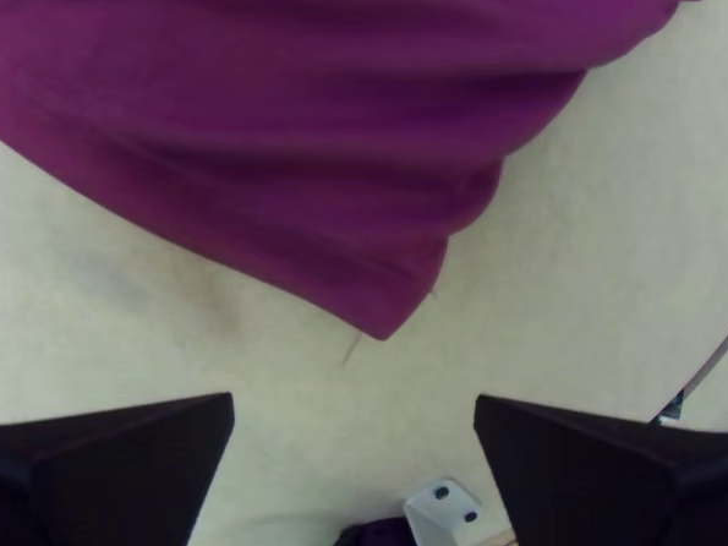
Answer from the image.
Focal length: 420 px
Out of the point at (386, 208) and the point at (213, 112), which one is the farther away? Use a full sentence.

Looking at the point at (386, 208) and the point at (213, 112), the one further back is the point at (386, 208).

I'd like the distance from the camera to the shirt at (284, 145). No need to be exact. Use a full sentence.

The distance from the camera to the shirt at (284, 145) is 112 mm.

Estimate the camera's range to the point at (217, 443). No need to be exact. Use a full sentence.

Along the camera's viewing axis, the point at (217, 443) is 94 mm out.

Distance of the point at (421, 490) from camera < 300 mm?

Yes.

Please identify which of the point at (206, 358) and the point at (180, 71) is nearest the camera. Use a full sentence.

In the depth comparison of the point at (206, 358) and the point at (180, 71), the closer one is the point at (180, 71).

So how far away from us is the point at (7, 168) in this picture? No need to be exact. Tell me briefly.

The point at (7, 168) is at a depth of 94 mm.

